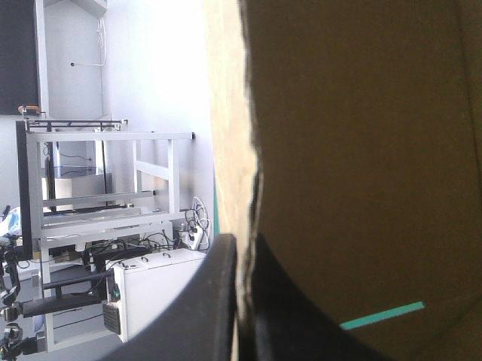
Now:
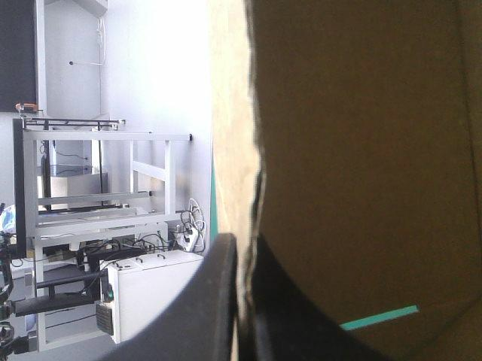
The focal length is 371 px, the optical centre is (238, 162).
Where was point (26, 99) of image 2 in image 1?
[29, 101]
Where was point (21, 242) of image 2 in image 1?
[27, 244]
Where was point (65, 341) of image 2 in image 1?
[73, 341]
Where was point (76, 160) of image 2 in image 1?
[80, 161]
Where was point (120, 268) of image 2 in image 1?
[126, 268]
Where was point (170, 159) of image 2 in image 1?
[173, 158]
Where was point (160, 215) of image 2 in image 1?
[165, 214]
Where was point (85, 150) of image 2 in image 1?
[88, 150]
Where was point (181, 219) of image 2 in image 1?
[185, 218]
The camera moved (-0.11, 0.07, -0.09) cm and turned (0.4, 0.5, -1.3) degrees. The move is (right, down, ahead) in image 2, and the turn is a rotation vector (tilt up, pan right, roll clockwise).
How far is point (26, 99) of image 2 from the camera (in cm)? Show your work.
In image 1: (29, 101)
Lens distortion: small
Without the rotation = (29, 101) rotated by (-0.4, -0.5, 1.3) degrees = (26, 99)
Shift in x = 26 − 26 = 0 px, too small to triangulate
Depth by eye ≈ 424.7 cm
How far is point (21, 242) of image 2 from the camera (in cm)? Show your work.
In image 1: (27, 244)
Lens distortion: small
Without the rotation = (27, 244) rotated by (-0.4, -0.5, 1.3) degrees = (21, 242)
Shift in x = 21 − 21 = 0 px, too small to triangulate
Depth by eye ≈ 273.8 cm
